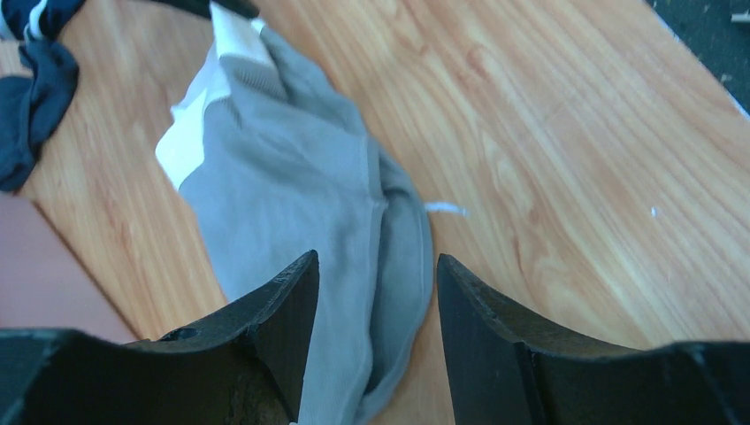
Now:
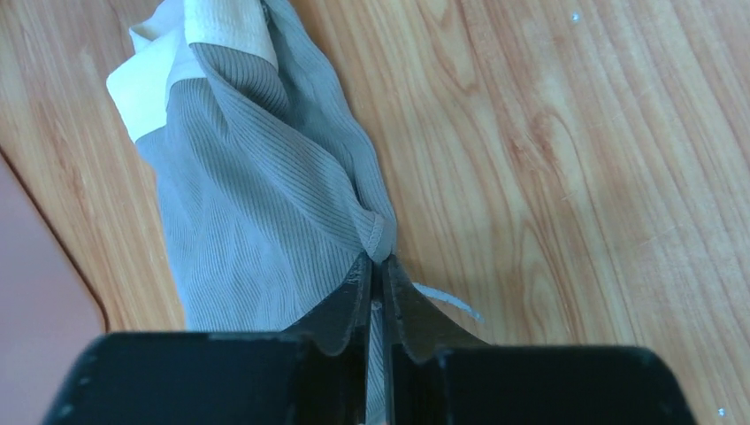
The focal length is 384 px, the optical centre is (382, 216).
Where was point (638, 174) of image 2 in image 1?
[542, 65]
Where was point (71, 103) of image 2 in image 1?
[123, 168]
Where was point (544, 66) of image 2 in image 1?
[466, 20]
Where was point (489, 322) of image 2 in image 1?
[473, 212]
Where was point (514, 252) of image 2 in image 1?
[478, 150]
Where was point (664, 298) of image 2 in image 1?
[587, 141]
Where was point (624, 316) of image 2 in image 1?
[566, 166]
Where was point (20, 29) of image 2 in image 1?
[85, 126]
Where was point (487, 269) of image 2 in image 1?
[462, 170]
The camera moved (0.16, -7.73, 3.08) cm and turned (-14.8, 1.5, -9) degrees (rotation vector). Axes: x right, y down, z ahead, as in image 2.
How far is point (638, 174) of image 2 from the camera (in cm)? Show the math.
Same point in image 1: (542, 65)
Lens distortion: small
Corrected for the turn = (542, 65) rotated by (14.8, -1.5, 9) degrees = (585, -30)
Disparity in y = -30 − 174 = -204 px
Pixels from centre = -30 − 216 = -246 px
Depth = (focal length × move down − pixels from centre × move ahead) / disparity = (384 × (-7.73) − (-246) × 3.08) / (-204) = (-2968.32 − (-757.68)) / (-204) = -2210.64 / (-204) = 10.8 cm
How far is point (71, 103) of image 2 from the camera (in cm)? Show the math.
Same point in image 1: (123, 168)
Lens distortion: small
Corrected for the turn = (123, 168) rotated by (14.8, -1.5, 9) degrees = (105, 13)
Disparity in y = 13 − 103 = -90 px
Pixels from centre = 13 − 216 = -203 px
Depth = (focal length × move down − pixels from centre × move ahead) / disparity = (384 × (-7.73) − (-203) × 3.08) / (-90) = (-2968.32 − (-625.24)) / (-90) = -2343.08 / (-90) = 26.0 cm
